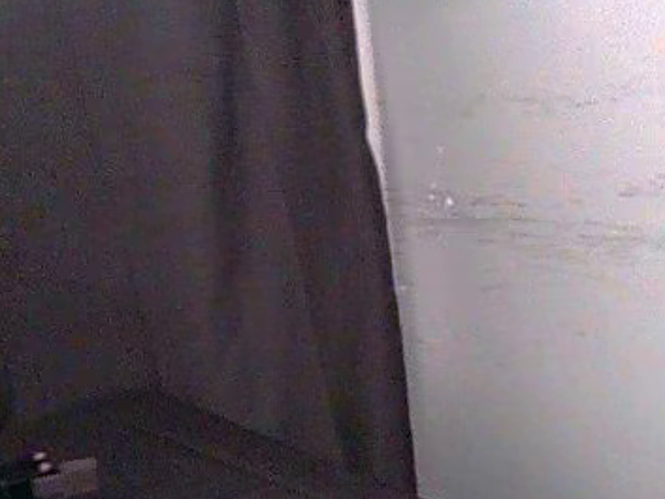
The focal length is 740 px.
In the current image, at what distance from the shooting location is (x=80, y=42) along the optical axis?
2.635 feet

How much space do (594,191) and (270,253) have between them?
395 mm

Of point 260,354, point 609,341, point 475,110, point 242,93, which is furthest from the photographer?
point 260,354

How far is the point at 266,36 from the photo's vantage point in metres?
0.880

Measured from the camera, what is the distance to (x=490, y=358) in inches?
34.57

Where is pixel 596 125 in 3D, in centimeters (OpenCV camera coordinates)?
(25.8, -12.1, 72.2)

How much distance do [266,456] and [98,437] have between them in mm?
208

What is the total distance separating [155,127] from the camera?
2.802ft

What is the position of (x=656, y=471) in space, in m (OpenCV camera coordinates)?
(0.339, 0.233, 0.752)

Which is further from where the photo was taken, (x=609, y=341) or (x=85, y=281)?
(x=85, y=281)

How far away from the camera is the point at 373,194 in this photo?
0.911 meters

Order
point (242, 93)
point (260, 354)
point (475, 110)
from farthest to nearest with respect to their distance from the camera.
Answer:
point (260, 354) → point (242, 93) → point (475, 110)

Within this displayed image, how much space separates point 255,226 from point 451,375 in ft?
1.011

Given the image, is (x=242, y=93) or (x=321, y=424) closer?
(x=242, y=93)

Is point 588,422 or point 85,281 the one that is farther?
point 85,281

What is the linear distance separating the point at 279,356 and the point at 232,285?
0.113 metres

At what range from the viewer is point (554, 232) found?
77.9cm

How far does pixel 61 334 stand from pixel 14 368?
61mm

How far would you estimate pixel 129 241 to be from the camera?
0.867m

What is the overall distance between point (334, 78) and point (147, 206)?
0.266 m

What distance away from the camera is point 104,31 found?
2.663 feet

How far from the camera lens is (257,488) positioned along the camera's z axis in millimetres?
615

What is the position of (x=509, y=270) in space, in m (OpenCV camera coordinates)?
(0.200, 0.024, 0.832)
